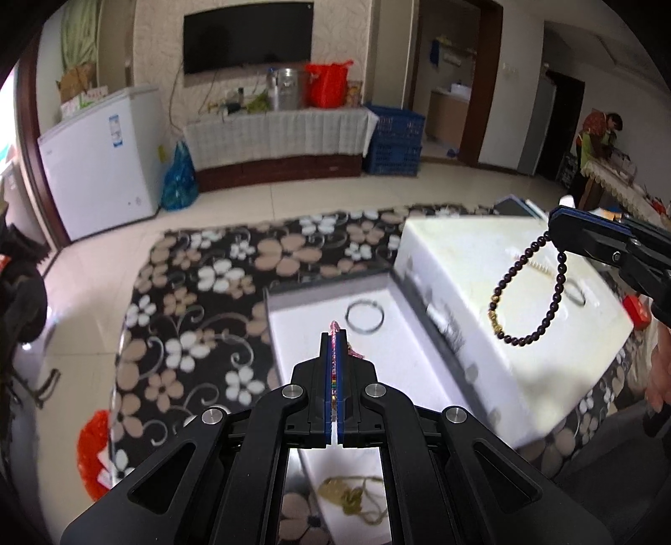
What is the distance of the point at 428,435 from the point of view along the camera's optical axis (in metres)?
0.06

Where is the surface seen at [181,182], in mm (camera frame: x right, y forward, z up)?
(-1000, 1379, 619)

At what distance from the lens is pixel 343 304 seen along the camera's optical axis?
13.11 inches

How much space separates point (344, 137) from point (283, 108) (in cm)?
43.4

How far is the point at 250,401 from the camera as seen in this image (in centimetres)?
23.5

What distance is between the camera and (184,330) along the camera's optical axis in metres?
0.29

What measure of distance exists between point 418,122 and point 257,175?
3.965 feet

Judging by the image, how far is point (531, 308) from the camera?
0.708ft

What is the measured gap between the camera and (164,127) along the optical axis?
1.31m

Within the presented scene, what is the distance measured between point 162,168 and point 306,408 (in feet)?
6.28

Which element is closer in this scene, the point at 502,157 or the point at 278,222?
the point at 278,222

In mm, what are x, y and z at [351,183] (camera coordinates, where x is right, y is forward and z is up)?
(108, 1667, 633)

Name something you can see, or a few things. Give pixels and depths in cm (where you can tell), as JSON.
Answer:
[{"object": "white tray", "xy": [294, 327], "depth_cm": 30.3}, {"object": "flower-patterned counter", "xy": [210, 273], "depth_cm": 36.5}, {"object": "pink-red cord bracelet", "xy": [336, 356]}, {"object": "white board", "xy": [461, 252], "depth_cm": 27.7}, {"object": "dark bead bracelet", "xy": [529, 294]}, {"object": "thin metal bangle", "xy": [364, 317]}]

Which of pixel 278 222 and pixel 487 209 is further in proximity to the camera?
pixel 487 209

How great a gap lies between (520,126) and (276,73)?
2.71 m

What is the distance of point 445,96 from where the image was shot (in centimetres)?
243.8

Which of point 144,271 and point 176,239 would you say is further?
point 176,239

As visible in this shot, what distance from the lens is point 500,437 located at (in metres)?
0.17
